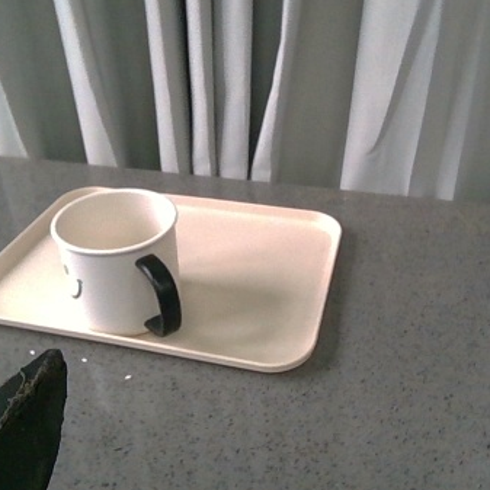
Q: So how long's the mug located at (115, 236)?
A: ~4.6 inches
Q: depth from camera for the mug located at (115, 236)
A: ~19.4 inches
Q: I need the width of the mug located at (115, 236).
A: ~3.2 inches
